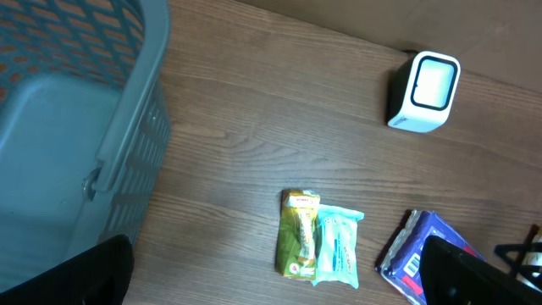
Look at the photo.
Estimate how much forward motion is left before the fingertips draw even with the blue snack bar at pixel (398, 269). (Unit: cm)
23.1 cm
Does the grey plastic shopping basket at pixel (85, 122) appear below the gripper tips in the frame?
Nope
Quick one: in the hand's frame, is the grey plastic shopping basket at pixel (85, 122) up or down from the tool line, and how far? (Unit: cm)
7.2 cm down
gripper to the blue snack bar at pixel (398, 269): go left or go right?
Right
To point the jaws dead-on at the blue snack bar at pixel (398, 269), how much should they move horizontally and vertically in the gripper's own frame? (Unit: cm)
19.7 cm right, 27.7 cm down
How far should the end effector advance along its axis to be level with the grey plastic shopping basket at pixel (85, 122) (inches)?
13.0 in
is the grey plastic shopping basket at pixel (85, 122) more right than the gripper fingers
Nope
